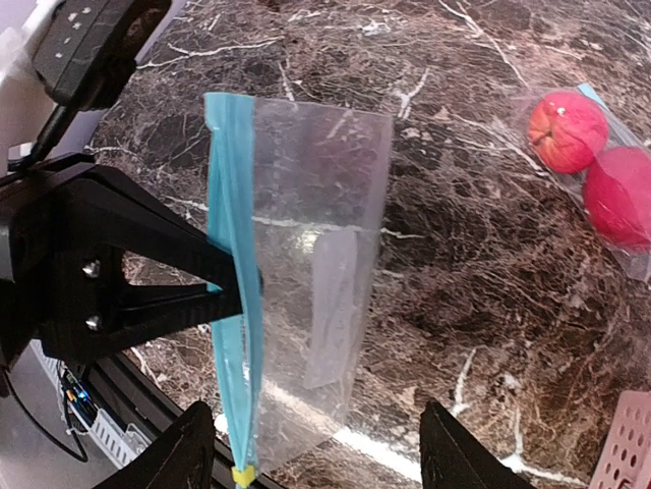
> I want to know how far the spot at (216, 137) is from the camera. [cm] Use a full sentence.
In this image, the depth of the spot at (216, 137) is roughly 10.3 cm.
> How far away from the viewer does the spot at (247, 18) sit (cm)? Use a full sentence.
The spot at (247, 18) has a depth from the camera of 42.7 cm.
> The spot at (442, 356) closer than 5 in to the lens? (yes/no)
no
